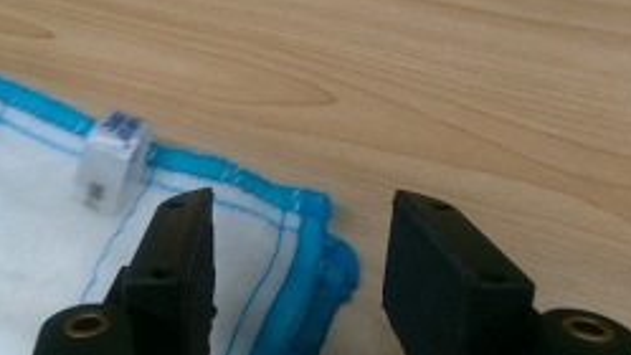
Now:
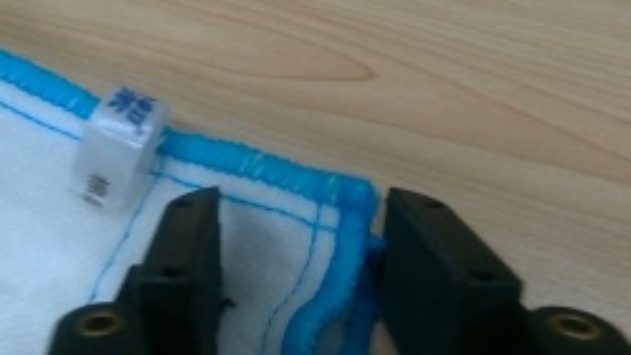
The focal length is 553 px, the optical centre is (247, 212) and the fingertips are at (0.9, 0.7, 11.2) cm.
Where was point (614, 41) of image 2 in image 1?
[540, 67]
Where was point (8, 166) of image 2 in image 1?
[25, 179]
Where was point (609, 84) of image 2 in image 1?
[534, 103]
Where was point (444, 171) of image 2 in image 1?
[392, 178]
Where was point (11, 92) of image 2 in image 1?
[29, 120]
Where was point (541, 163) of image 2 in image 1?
[473, 171]
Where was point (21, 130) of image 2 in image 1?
[36, 150]
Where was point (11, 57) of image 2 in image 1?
[29, 91]
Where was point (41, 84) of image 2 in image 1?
[54, 113]
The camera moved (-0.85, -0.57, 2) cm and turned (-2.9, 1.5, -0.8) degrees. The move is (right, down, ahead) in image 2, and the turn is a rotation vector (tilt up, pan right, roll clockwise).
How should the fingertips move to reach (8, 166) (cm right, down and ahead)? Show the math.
Match in image 1: (25, 179)
Lens distortion: small
With the camera's turn undone = (25, 179) rotated by (2.9, -1.5, 0.8) degrees = (8, 147)
Shift in y = 147 - 166 = -19 px
Pixels from centre = 147 - 212 = -65 px
Depth = (focal length · move down - pixels from centre · move ahead) / shift = (553 · (-0.57) - (-65) · 2) / (-19) = (-315.21 - (-130)) / (-19) = -185.21 / (-19) = 9.7 cm
Right of the camera = (x - centre x) · depth / focal length = (8 - 247) · 9.7 / 553 = -4.2 cm
Down from the camera = (y - centre y) · depth / focal length = (166 - 212) · 9.7 / 553 = -0.8 cm
Offset = (right, down, depth) - fingertips = (-4.2, -0.8, 9.7) - (0.9, 0.7, 11.2) = (-5.1, -1.5, -1.5) cm
Between the fingers? no
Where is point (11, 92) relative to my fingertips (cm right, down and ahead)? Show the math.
Match in image 1: (29, 120)
Lens distortion: small
With the camera's turn undone = (29, 120) rotated by (2.9, -1.5, 0.8) degrees = (11, 87)
Shift in y = 87 - 92 = -5 px, too small to triangulate
Depth ≈ 10.7 cm
Right of the camera = (x - centre x) · depth / focal length = (11 - 247) · 10.7 / 553 = -4.6 cm
Down from the camera = (y - centre y) · depth / focal length = (92 - 212) · 10.7 / 553 = -2.3 cm
Offset = (right, down, depth) - fingertips = (-4.6, -2.3, 10.7) - (0.9, 0.7, 11.2) = (-5.5, -3.0, -0.5) cm
Between the fingers? no
